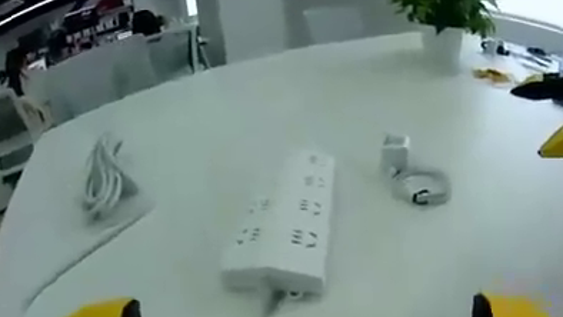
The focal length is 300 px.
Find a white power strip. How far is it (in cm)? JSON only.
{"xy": [277, 250], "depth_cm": 25.6}
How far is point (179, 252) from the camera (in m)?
0.304
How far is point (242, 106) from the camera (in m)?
0.675
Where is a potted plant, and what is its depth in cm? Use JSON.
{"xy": [449, 0], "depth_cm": 75.8}
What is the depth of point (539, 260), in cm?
22.8
